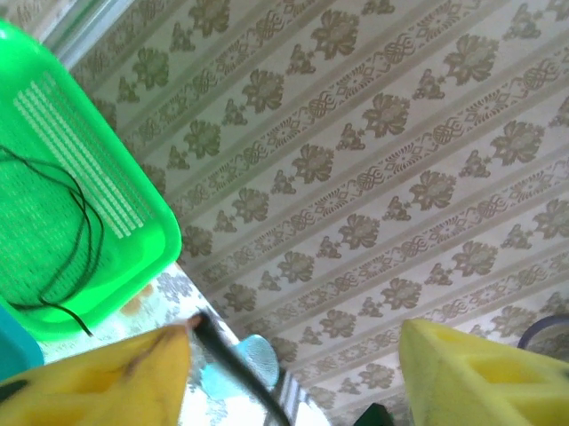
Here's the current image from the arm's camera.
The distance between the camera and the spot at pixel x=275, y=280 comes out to twenty-six inches.
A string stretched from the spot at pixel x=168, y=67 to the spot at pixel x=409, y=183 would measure seventeen inches.
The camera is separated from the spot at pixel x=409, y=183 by twenty-two inches.
